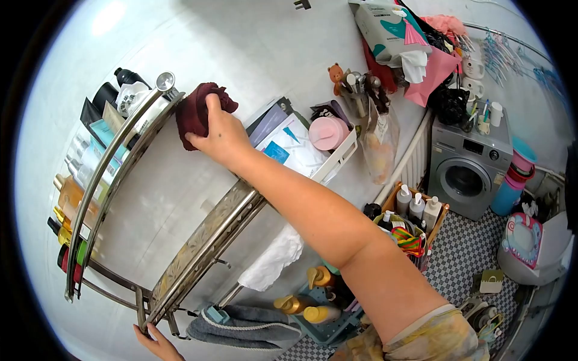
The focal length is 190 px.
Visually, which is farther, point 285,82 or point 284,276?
point 284,276

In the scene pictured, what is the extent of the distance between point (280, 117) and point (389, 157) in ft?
1.257

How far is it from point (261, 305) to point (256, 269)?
0.414 metres

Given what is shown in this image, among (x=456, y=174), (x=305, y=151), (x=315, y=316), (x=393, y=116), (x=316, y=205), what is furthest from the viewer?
(x=456, y=174)

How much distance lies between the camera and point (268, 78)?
36.3cm

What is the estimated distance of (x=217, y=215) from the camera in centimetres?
35.6

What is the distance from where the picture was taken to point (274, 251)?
0.362 meters

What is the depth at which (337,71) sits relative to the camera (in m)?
0.464

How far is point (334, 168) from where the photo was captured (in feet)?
1.437

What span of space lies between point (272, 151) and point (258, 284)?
11.49 inches

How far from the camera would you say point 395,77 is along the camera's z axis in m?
0.519

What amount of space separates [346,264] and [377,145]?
1.299ft

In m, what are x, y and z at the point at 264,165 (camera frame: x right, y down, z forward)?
(-0.042, -0.027, 0.226)

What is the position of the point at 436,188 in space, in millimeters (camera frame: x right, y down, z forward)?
(1115, 8, 1201)

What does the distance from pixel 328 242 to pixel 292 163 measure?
0.754ft

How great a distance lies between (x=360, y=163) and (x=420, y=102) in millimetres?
371

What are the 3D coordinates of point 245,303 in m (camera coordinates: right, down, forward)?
(-0.201, 0.440, 0.583)

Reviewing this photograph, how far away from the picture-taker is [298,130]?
1.339 feet

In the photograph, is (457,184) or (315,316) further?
(457,184)

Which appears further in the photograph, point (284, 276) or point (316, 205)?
point (284, 276)

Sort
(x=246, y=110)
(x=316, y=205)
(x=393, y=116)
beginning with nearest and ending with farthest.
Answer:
(x=316, y=205) → (x=246, y=110) → (x=393, y=116)

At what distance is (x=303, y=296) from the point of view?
0.645m

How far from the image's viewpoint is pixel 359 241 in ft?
0.640
